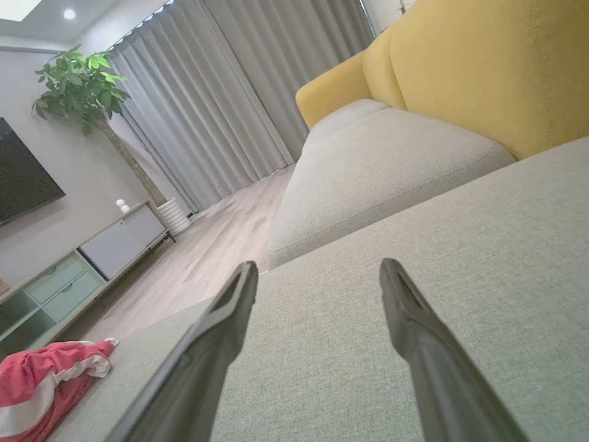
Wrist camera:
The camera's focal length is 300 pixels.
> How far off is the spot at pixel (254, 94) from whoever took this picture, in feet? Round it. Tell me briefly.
Its depth is about 12 feet.
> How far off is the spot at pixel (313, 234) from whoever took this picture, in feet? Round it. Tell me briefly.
Its depth is about 2 feet.
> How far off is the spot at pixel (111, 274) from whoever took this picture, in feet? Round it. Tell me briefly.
Its depth is about 8 feet.
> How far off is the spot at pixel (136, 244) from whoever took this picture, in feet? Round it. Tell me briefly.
Its depth is about 9 feet.
